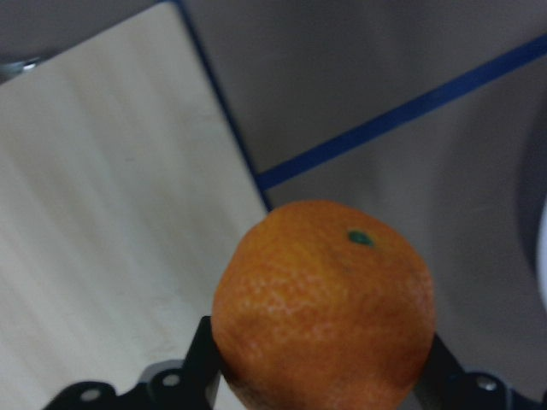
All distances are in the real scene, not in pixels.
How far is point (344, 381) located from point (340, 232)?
4.4 cm.

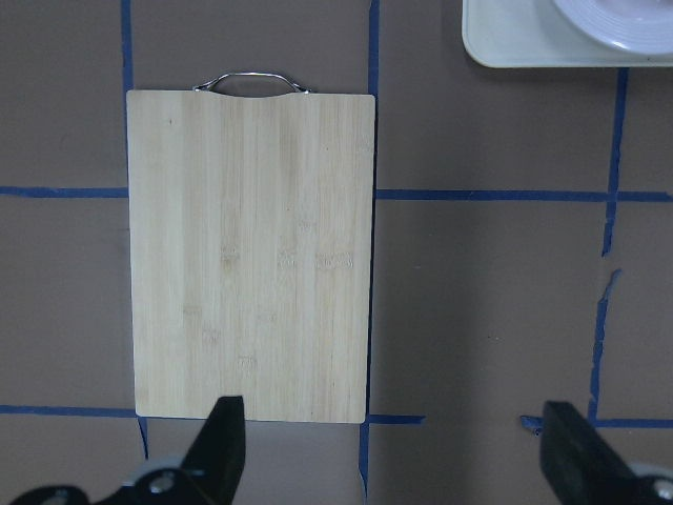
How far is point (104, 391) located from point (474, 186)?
44.6 cm.

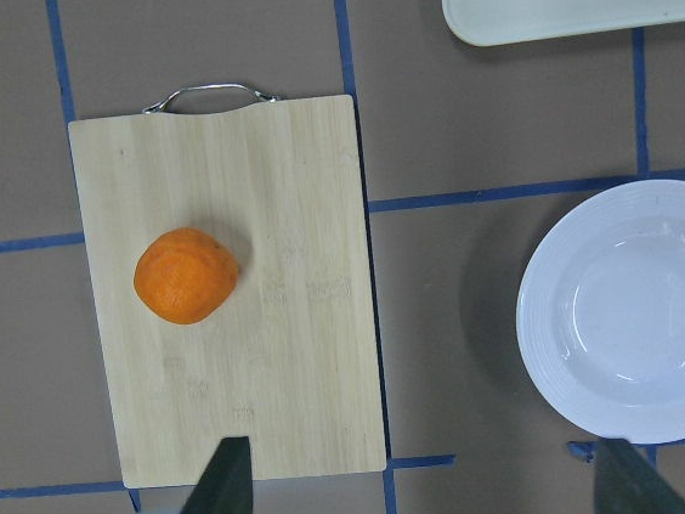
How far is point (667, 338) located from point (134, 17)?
53.3 cm.

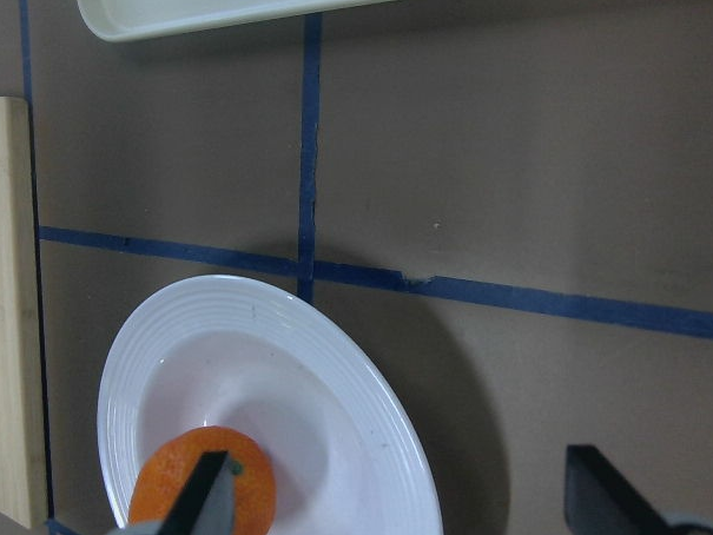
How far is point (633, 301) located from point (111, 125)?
31.0 cm.

